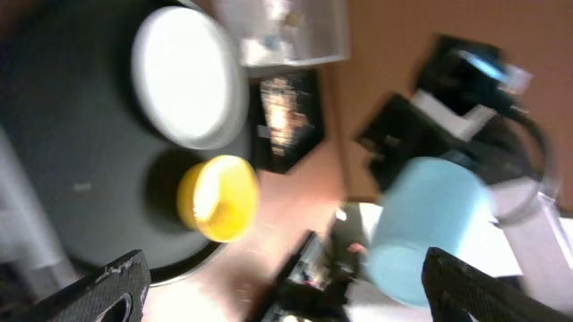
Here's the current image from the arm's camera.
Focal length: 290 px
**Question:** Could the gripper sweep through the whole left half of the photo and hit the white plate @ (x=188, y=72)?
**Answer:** Yes.

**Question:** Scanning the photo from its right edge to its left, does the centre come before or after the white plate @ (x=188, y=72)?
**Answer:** Before.

